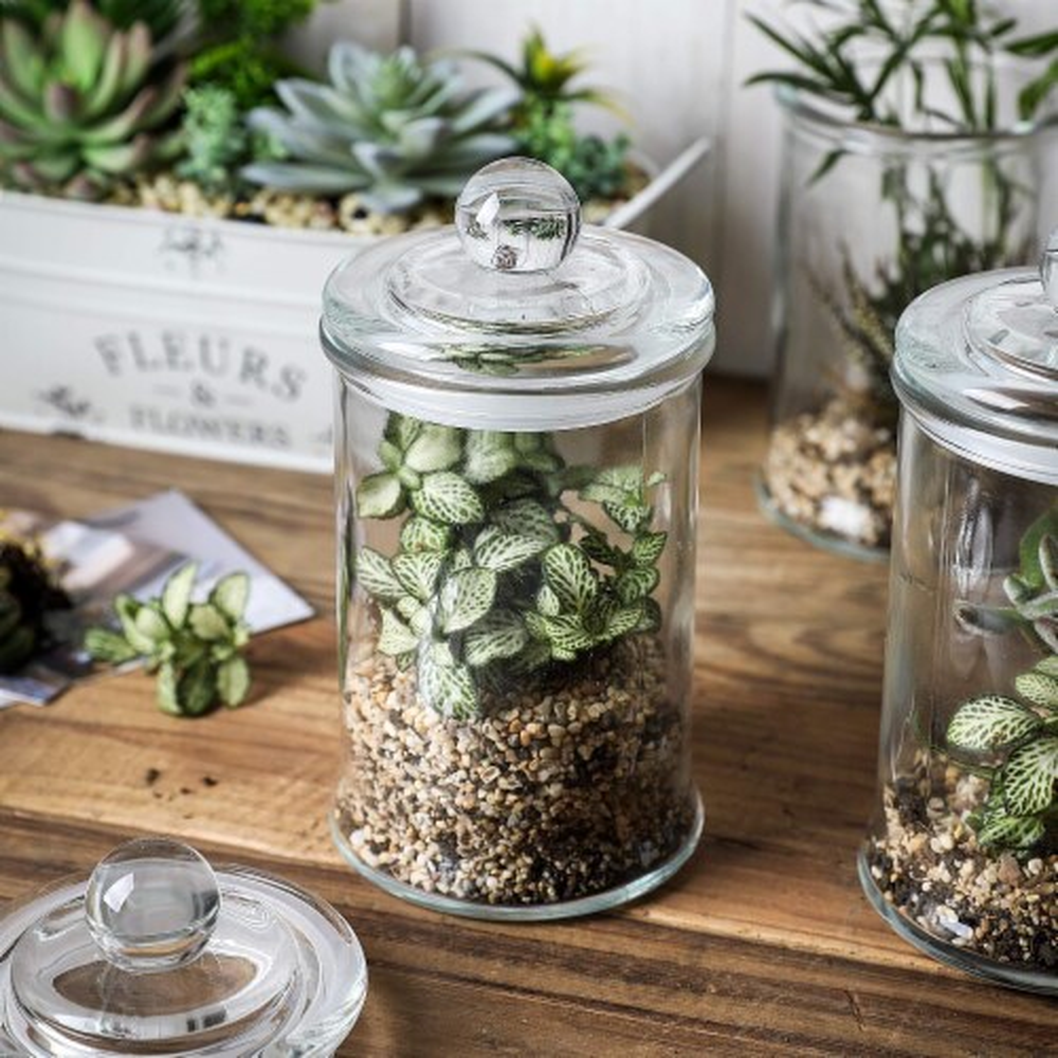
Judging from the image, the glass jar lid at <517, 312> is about 10.6 centimetres long.
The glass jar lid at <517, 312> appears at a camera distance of 86.2 centimetres.
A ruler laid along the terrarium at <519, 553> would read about 21.2 centimetres.
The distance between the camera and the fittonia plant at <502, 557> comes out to 86.6 centimetres.
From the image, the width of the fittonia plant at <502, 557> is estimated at 8.3 centimetres.
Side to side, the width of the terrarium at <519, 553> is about 9.8 centimetres.
